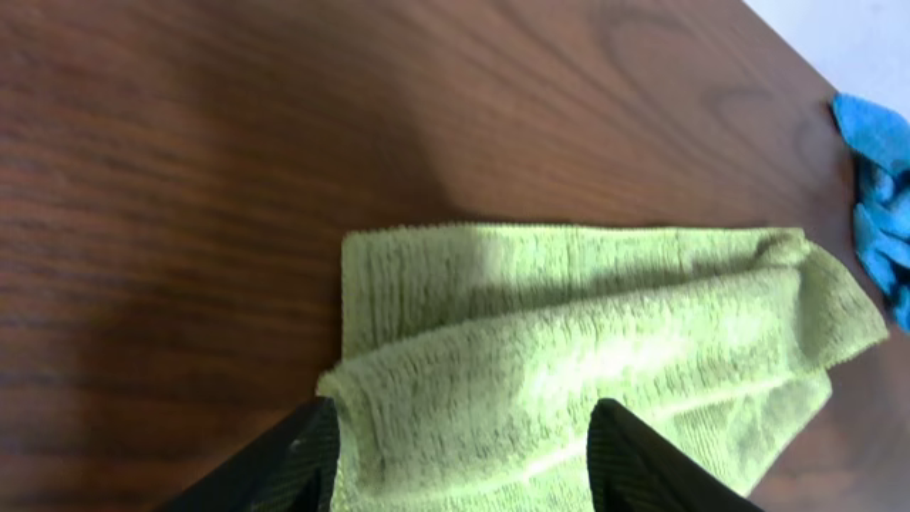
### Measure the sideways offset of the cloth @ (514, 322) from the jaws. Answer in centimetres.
1.8 right

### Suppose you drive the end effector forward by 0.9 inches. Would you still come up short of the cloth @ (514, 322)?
Yes.

